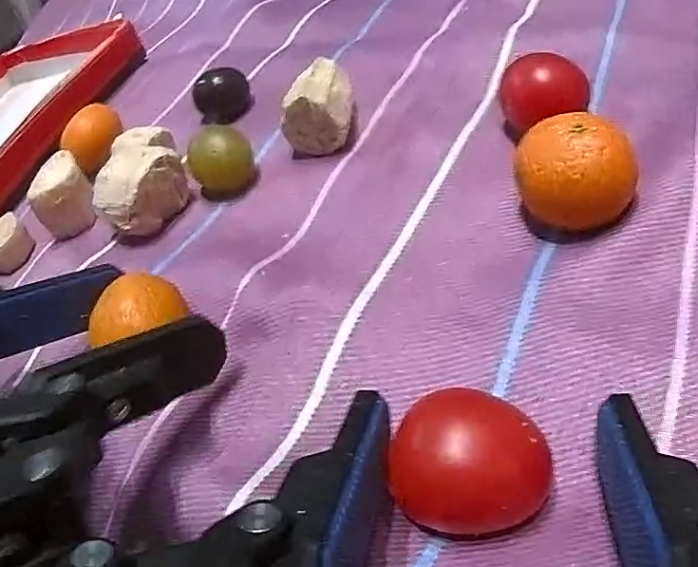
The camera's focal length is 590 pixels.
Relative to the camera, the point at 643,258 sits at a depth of 0.15 metres.
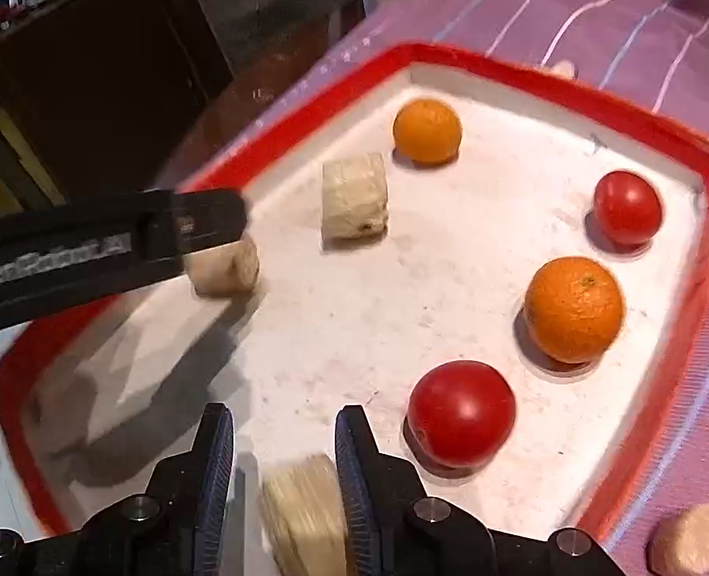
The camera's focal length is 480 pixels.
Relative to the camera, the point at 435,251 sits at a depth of 0.20 metres.
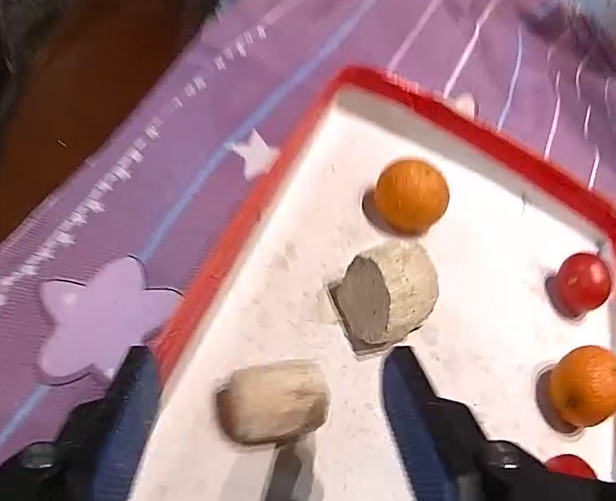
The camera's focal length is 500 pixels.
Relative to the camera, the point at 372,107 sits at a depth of 0.27 metres.
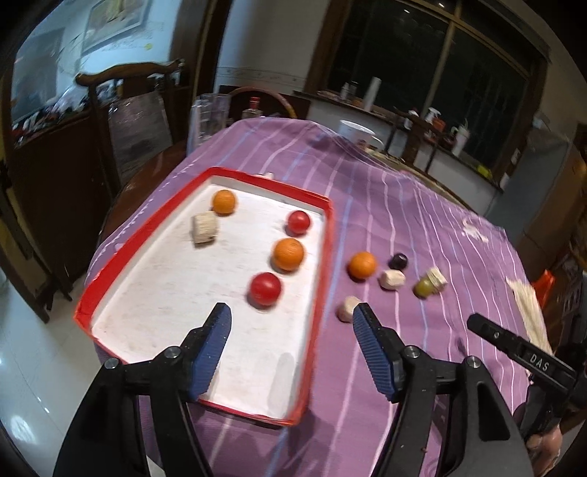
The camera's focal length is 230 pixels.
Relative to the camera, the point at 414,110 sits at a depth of 1.30 metres.
